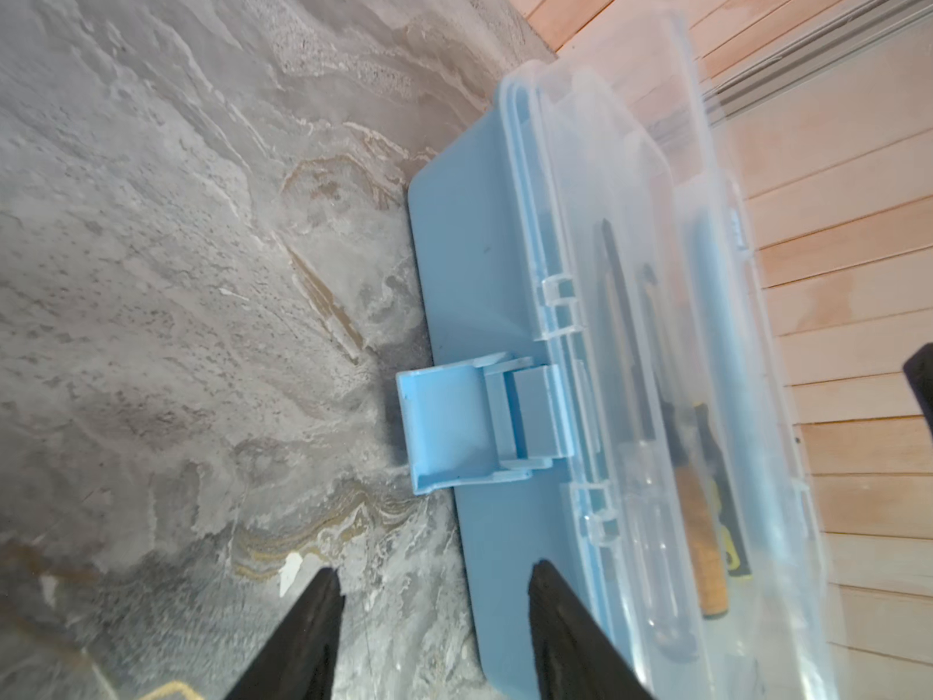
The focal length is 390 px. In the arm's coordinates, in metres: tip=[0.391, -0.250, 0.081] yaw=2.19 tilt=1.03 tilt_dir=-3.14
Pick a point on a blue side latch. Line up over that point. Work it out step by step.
Blue side latch: pixel (487, 419)
Where the gripper would land: (299, 558)
Gap right in the image ≈ 0.057 m
Gap up in the image ≈ 0.048 m
Image right, in the arm's axes = (cos(yaw), sin(yaw)) = (cos(2.19), sin(2.19)) = (-0.580, 0.814)
Image up, in the arm's axes = (-sin(yaw), cos(yaw)) = (-0.814, -0.580)
Move = gap right * image right + gap up * image up = 0.057 * (-0.580, 0.814) + 0.048 * (-0.814, -0.580) = (-0.072, 0.019) m
New position = tip + move = (0.391, -0.250) + (-0.072, 0.019) = (0.319, -0.231) m
Distance to move = sqrt((-0.072)^2 + 0.019^2) = 0.074 m
Lined up already (within 0.02 m)? 0.074 >= 0.02, so no
